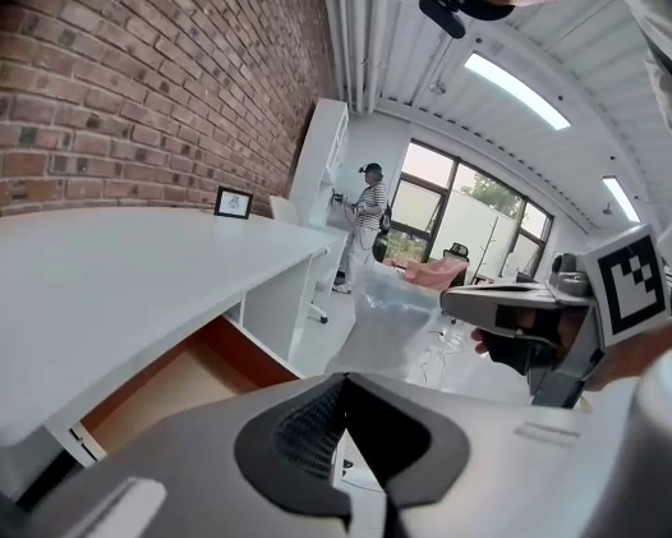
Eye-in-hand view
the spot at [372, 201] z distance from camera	2.22 metres
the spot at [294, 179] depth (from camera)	1.61 metres
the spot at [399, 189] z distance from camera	3.00 metres
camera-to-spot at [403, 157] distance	2.66 metres
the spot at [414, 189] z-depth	2.99 metres
